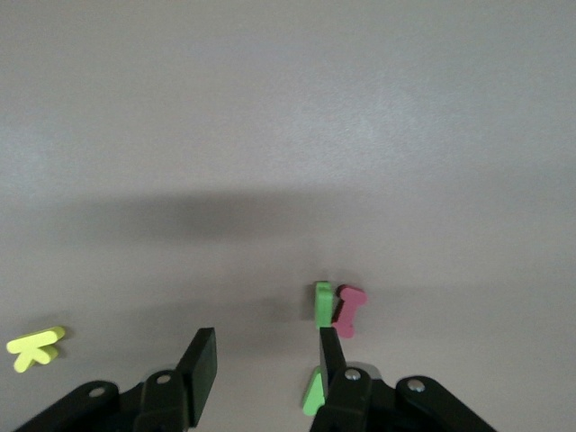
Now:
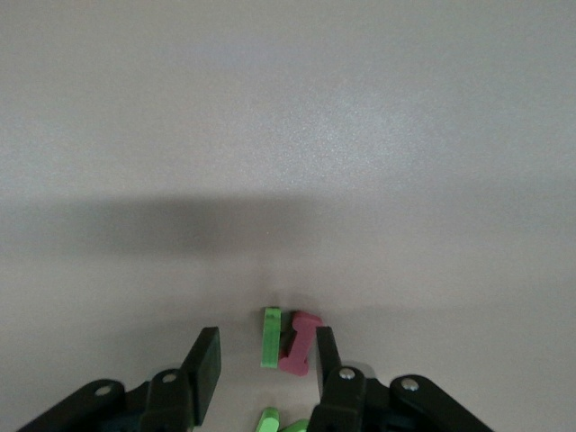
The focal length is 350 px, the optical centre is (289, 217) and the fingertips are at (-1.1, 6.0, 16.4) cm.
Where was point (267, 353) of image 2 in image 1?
[321, 318]
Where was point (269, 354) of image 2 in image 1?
[322, 319]
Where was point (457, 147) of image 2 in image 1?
[481, 141]
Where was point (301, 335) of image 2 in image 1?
[347, 304]
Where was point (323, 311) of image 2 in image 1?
[367, 285]
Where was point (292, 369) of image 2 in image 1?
[340, 332]
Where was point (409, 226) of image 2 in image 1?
[439, 210]
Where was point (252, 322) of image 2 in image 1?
[304, 294]
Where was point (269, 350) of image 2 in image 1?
[322, 316]
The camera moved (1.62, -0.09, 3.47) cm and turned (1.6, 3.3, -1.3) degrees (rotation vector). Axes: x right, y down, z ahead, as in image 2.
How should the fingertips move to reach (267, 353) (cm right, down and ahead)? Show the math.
In image 1: (321, 318)
Lens distortion: small
Corrected for the turn = (321, 318) rotated by (-1.6, -3.3, 1.3) degrees = (299, 329)
Disparity in x = 299 - 267 = 32 px
Pixels from centre = 299 - 289 = 10 px
Depth = (focal length * move right - pixels from centre * move ahead) / disparity = (350 * 1.62 - 10 * 3.47) / 32 = (567 - 34.7) / 32 = 532.3 / 32 = 16.6 cm
Right of the camera = (x - centre x) * depth / focal length = (267 - 289) * 16.6 / 350 = -1.0 cm
Down from the camera = (y - centre y) * depth / focal length = (353 - 217) * 16.6 / 350 = 6.5 cm
Offset = (right, down, depth) - fingertips = (-1.0, 6.5, 16.6) - (-1.1, 6.0, 16.4) = (0.1, 0.5, 0.2) cm
Would closing now pinch that exact spot? yes
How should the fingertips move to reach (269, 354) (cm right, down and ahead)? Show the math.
In image 1: (322, 319)
Lens distortion: small
Corrected for the turn = (322, 319) rotated by (-1.6, -3.3, 1.3) degrees = (300, 330)
Disparity in x = 300 - 269 = 31 px
Pixels from centre = 300 - 289 = 11 px
Depth = (focal length * move right - pixels from centre * move ahead) / disparity = (350 * 1.62 - 11 * 3.47) / 31 = (567 - 38.17) / 31 = 528.83 / 31 = 17.1 cm
Right of the camera = (x - centre x) * depth / focal length = (269 - 289) * 17.1 / 350 = -1.0 cm
Down from the camera = (y - centre y) * depth / focal length = (354 - 217) * 17.1 / 350 = 6.7 cm
Offset = (right, down, depth) - fingertips = (-1.0, 6.7, 17.1) - (-1.1, 6.0, 16.4) = (0.1, 0.7, 0.7) cm
Would closing now pinch that exact spot? maybe
